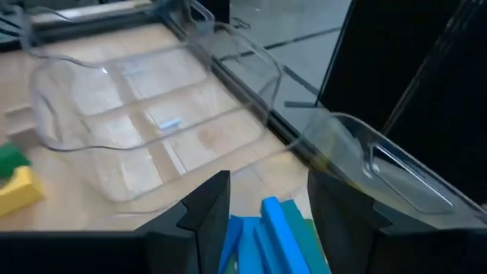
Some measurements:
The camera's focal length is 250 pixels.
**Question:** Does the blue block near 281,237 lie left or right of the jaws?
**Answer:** Right.

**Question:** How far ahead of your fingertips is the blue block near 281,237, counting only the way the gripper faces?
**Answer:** 62 mm.

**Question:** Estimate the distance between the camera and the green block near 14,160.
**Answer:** 291 mm.

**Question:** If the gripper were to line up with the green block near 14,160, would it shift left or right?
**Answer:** Left.

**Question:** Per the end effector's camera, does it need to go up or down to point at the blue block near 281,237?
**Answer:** Down.

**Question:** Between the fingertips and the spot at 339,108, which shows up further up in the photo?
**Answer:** The spot at 339,108.

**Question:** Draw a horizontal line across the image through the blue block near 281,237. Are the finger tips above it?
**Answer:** Yes.

